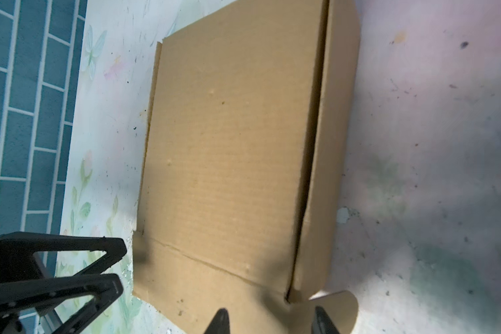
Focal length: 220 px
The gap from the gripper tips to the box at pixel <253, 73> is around 0.11 m.
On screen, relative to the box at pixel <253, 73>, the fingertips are lower.
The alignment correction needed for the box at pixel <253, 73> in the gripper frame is 0.01 m to the left and 0.09 m up.
